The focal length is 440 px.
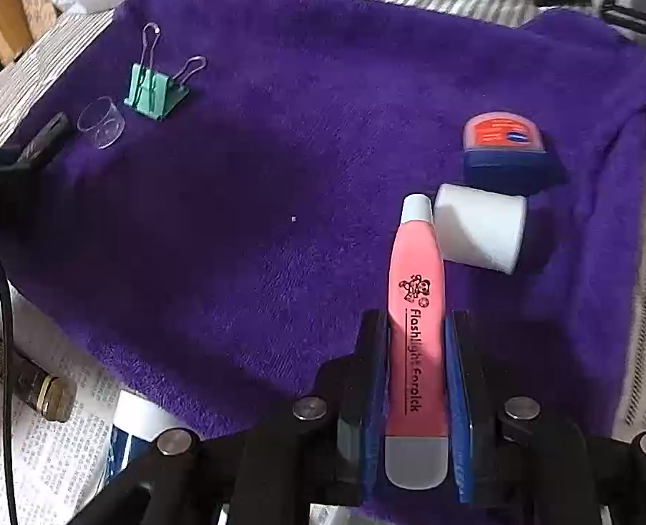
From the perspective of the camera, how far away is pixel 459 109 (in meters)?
0.19

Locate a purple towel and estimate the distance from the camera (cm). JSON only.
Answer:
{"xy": [300, 154], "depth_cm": 20.3}

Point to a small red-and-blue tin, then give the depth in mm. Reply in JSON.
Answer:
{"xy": [503, 148], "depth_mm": 159}

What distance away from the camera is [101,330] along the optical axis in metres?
0.15

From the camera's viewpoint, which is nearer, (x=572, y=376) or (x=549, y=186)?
(x=572, y=376)

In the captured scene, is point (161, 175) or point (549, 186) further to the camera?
point (161, 175)

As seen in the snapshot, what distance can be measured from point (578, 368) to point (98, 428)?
0.639 feet

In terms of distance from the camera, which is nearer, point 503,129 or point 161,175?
point 503,129

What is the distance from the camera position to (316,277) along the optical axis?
0.17m

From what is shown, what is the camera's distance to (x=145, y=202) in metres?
0.21

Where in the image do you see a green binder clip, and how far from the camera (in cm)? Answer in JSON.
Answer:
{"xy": [152, 94], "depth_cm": 23.0}

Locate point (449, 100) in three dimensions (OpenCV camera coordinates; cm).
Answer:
(6.0, -7.9, 19.7)

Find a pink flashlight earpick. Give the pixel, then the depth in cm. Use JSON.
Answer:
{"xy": [418, 297], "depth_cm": 11.8}

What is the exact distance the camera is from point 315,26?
21.8 cm

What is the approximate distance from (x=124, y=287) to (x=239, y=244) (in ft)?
0.20

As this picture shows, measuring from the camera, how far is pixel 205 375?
165 mm

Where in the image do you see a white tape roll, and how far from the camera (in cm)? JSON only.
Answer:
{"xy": [481, 233], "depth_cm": 14.5}

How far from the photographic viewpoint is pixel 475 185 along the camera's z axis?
17.0 centimetres

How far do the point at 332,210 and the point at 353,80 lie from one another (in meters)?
0.08

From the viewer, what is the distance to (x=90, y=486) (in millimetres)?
160

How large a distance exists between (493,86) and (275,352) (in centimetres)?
15.5

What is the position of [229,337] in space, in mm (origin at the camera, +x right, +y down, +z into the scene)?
(-38, 30, 171)

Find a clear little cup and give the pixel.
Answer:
(101, 123)
